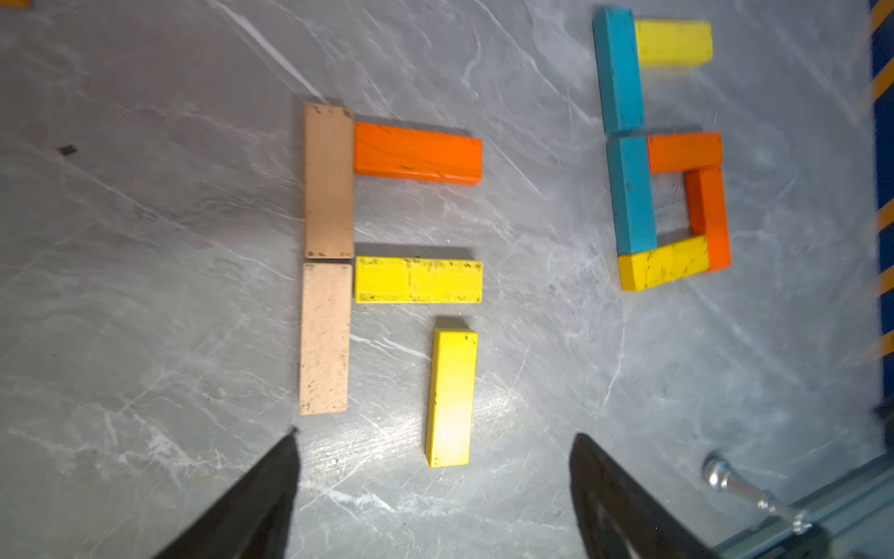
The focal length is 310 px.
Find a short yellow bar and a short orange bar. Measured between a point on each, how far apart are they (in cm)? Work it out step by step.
Short yellow bar: pixel (418, 280), depth ≈ 21.1 cm
Short orange bar: pixel (418, 153), depth ≈ 20.9 cm
Gap in the image plane ≈ 7.9 cm
Depth gap = 21.1 − 20.9 = 0.2 cm
Distance = √(gap in the image plane² + depth gap²) = √(7.9² + 0.2²) = 7.9 cm
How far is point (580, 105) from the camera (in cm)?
26.0
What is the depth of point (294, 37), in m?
0.199
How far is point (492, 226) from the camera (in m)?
0.240
